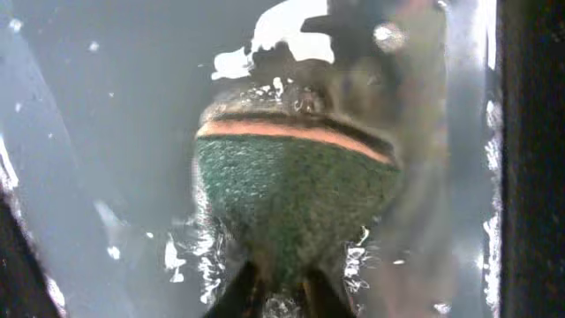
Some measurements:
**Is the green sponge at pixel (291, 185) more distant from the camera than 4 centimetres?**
yes

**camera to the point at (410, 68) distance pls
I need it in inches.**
3.3 inches

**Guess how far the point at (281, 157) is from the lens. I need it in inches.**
3.0 inches

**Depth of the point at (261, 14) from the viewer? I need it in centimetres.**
8.5 centimetres

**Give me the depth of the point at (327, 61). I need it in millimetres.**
85 millimetres

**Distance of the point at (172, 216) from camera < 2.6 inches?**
no

